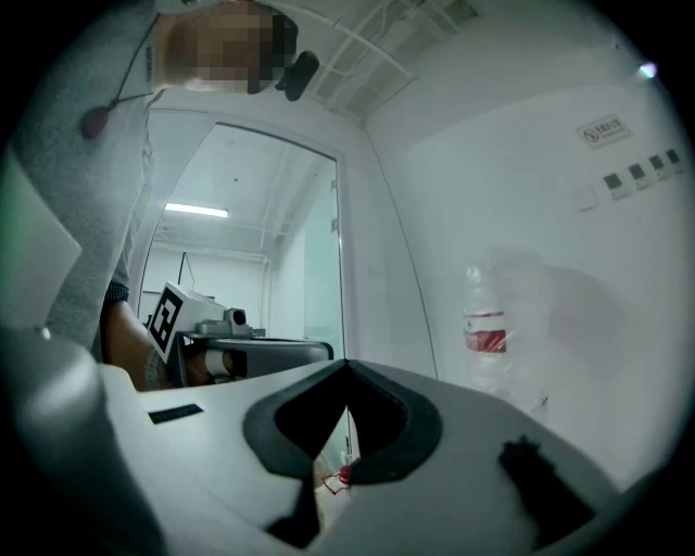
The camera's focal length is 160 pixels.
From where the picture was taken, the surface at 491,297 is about 0.329 m away.
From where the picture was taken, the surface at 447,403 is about 0.049 m away.
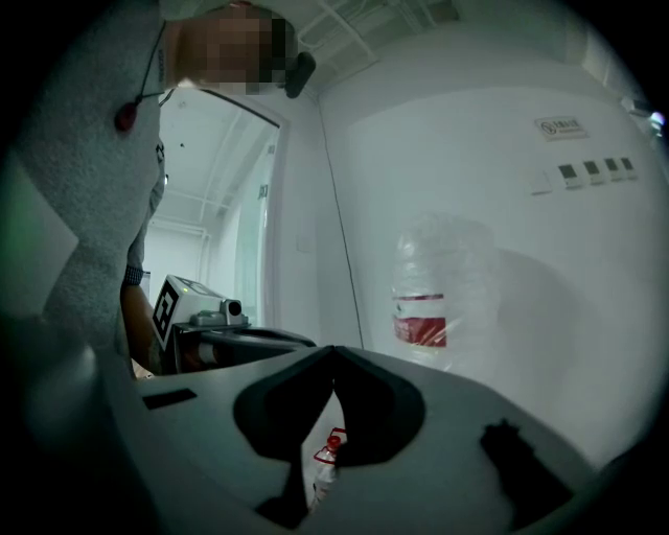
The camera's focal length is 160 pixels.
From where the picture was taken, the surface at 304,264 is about 0.807 m away.
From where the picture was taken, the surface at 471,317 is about 0.218 m away.
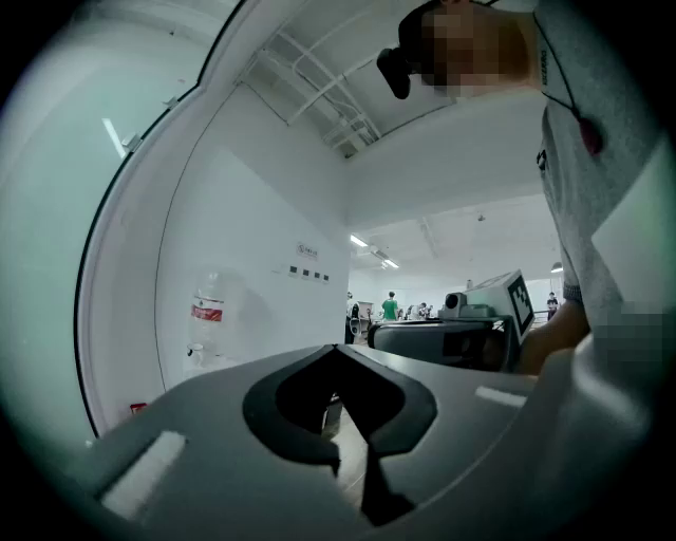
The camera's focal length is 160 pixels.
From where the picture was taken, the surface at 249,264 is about 1.026 m away.
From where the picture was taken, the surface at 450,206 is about 1.289 m away.
